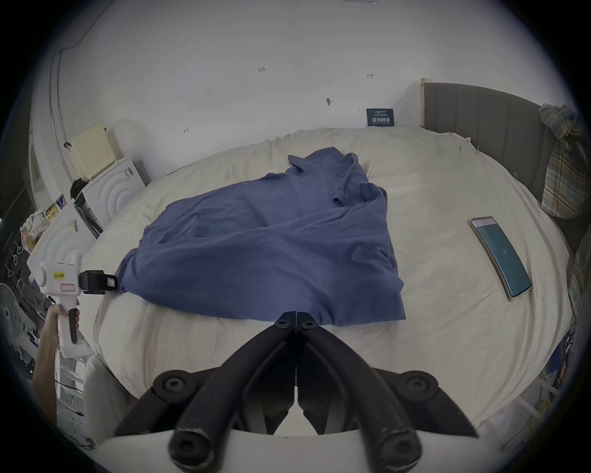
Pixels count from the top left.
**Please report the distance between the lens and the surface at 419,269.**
I'd estimate 7.3 inches.

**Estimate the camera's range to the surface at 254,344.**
2.8 inches from the camera.

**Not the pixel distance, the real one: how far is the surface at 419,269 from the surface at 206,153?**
Roughly 53.2 inches.

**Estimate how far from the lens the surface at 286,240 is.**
About 8.1 inches from the camera.

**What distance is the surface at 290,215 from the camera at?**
It's about 11.6 inches away.

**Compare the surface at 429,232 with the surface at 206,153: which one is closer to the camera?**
Going with the surface at 429,232.

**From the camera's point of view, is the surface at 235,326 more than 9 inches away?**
No

